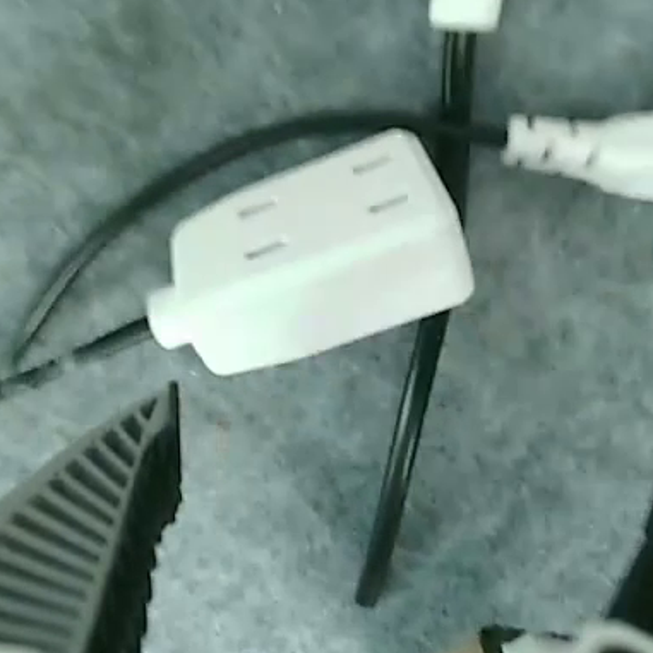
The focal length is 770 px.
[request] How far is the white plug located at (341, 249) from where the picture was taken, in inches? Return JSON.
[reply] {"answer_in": 5.3}
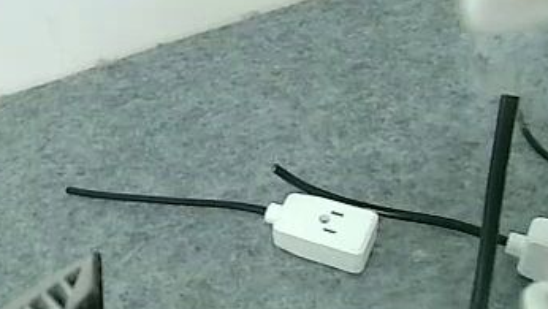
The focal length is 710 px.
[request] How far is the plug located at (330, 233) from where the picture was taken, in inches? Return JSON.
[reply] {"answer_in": 14.5}
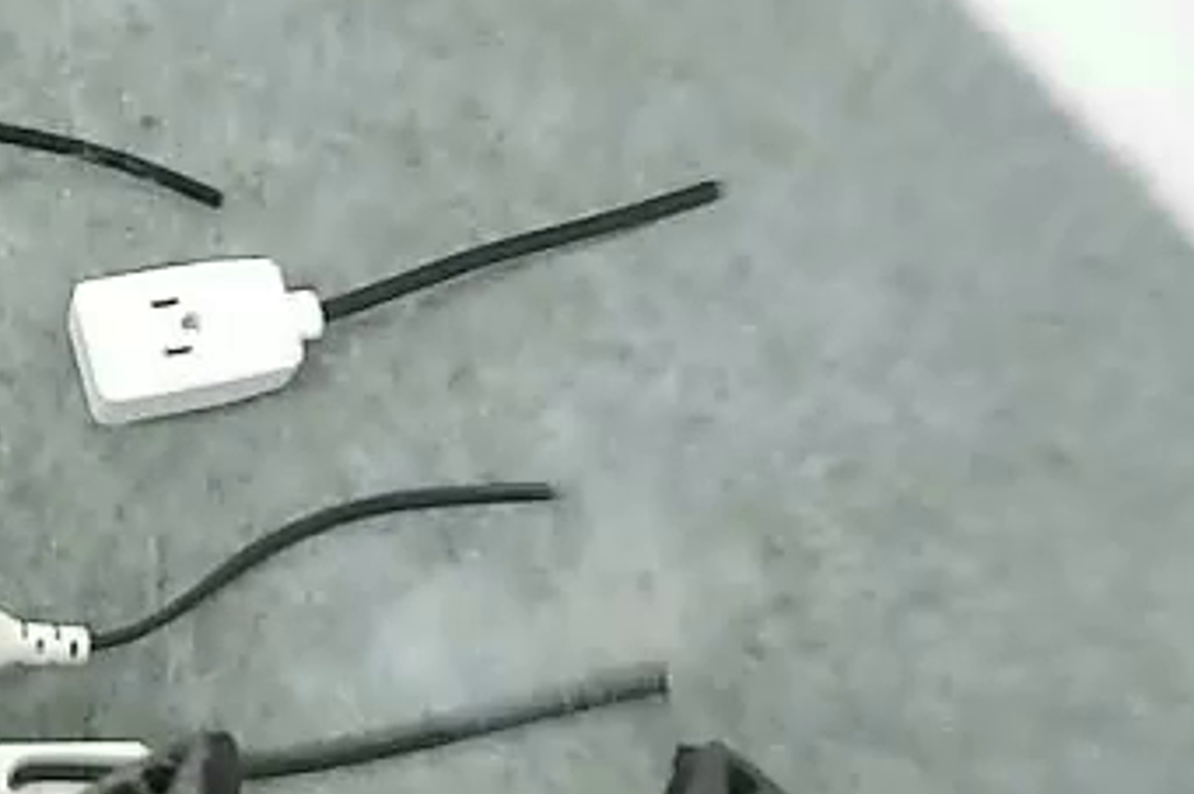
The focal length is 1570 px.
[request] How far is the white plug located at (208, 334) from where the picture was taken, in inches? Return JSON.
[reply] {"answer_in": 14.1}
